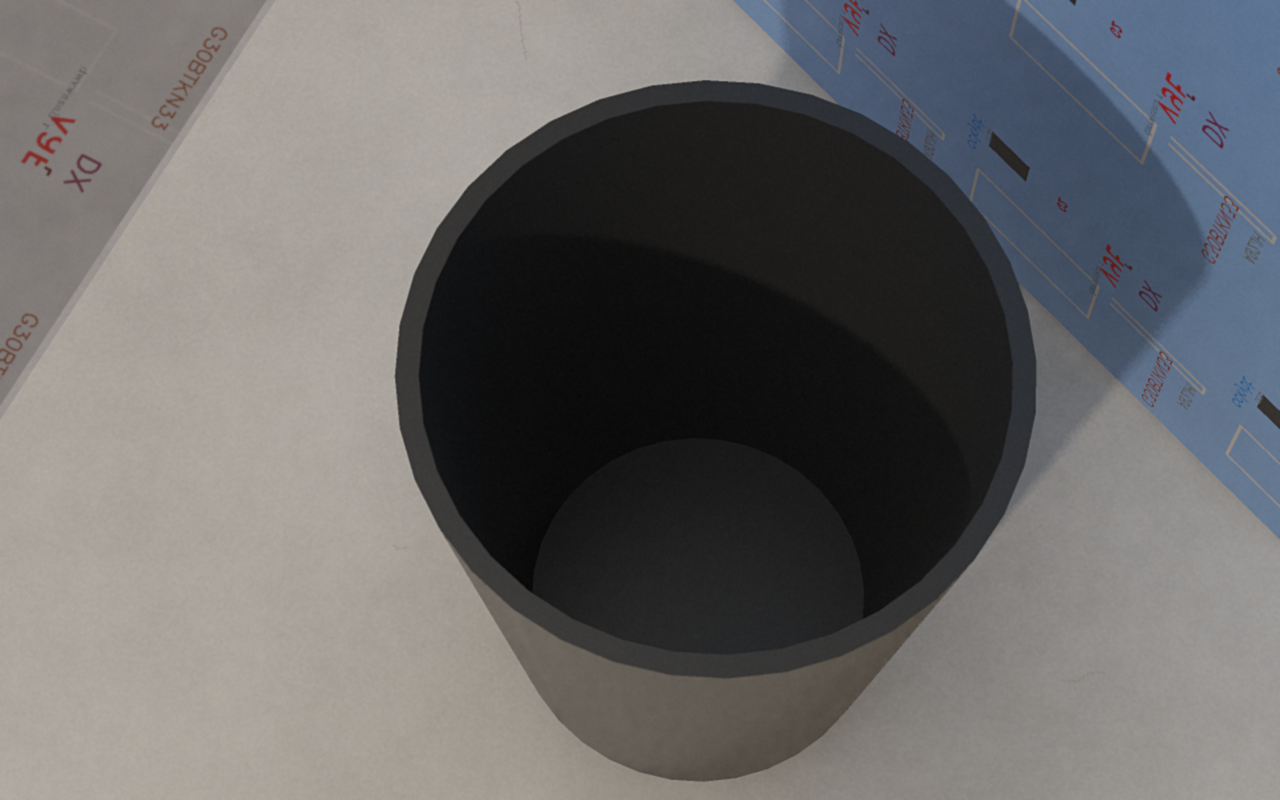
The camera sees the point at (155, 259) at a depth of 52.5 centimetres.
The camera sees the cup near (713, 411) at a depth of 50.2 centimetres.
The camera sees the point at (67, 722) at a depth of 49.7 centimetres.
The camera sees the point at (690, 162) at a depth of 44.0 centimetres.
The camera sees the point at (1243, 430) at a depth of 49.2 centimetres.
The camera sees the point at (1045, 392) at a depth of 51.8 centimetres.
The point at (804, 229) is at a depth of 45.0 centimetres.
